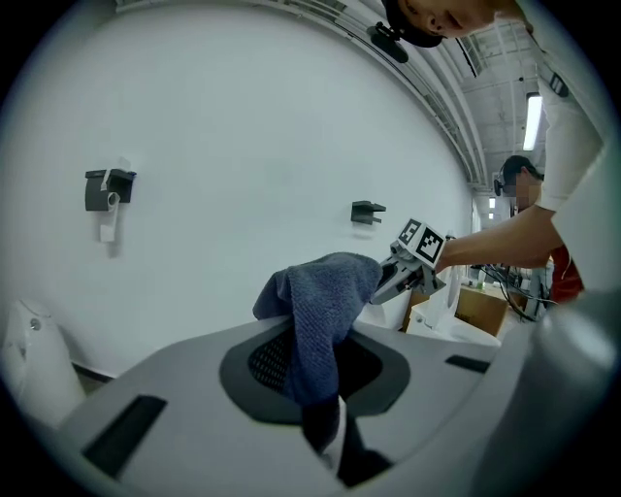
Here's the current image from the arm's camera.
hey which is further back, the point at (388, 138) or the point at (324, 304) Answer: the point at (388, 138)
Let me know the depth of the point at (215, 289). Answer: 48.6 centimeters
Given 4.1 centimeters, is the point at (352, 329) nearer the camera than that? (yes/no) Answer: no
Depth to the point at (343, 202), please. Answer: 69.3 centimeters
What's the straight distance from the point at (343, 202) over to the point at (215, 289)? Answer: 67.8 centimeters
Which of the point at (195, 196) and the point at (302, 196) is at the front, depth-wise? Answer: the point at (195, 196)
How distant is the point at (195, 196) from the point at (324, 304)? Answer: 56.7 centimeters
What's the straight distance from the point at (302, 196) over to the point at (388, 138)? Answer: 82.7 centimeters
